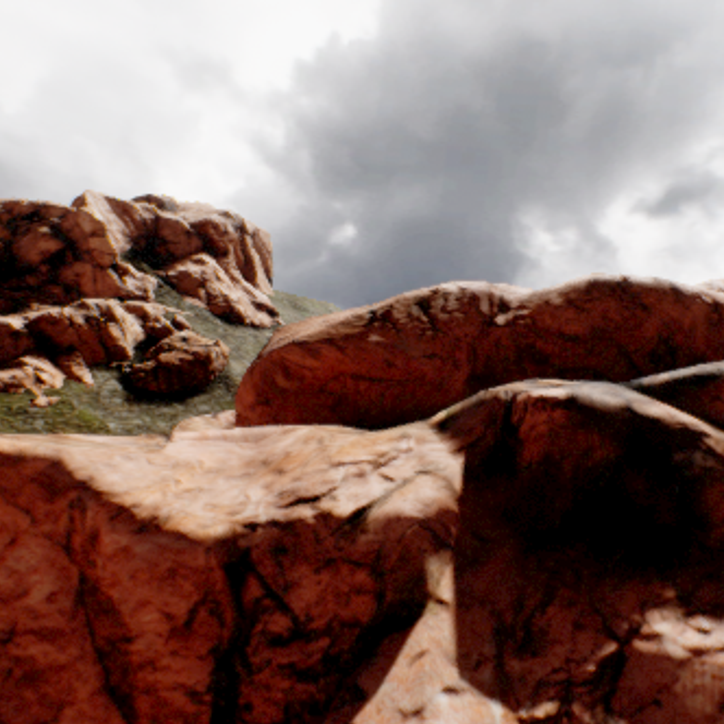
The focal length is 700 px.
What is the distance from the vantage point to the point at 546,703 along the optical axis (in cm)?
1265

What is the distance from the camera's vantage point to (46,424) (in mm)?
54315

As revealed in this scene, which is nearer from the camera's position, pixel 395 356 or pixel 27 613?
pixel 27 613

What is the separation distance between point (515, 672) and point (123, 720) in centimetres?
876

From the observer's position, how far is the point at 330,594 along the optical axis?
15.6m

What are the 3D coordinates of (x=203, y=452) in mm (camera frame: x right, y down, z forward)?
(-4272, 2504, 20342)

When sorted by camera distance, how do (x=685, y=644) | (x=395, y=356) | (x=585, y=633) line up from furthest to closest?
(x=395, y=356) > (x=585, y=633) > (x=685, y=644)

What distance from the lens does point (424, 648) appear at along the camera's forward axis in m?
13.7

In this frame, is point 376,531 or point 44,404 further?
point 44,404

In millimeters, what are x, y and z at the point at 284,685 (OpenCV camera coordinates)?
(-1498, 6728, 15116)

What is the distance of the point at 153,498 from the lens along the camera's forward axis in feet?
57.8

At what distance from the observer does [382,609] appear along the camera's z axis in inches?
595

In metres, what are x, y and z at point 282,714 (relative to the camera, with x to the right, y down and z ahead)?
(-1.53, 7.26, 15.02)

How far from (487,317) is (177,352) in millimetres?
44392

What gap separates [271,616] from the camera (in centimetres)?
1582

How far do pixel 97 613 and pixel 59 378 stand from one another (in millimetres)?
47794

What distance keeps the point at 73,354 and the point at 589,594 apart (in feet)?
186

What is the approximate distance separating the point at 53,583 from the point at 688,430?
15.9 metres

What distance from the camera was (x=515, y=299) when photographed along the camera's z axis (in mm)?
26365

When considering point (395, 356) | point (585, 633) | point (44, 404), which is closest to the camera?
point (585, 633)

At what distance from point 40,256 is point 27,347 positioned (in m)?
15.1

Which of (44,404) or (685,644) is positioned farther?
(44,404)

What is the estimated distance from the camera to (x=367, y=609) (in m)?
15.2
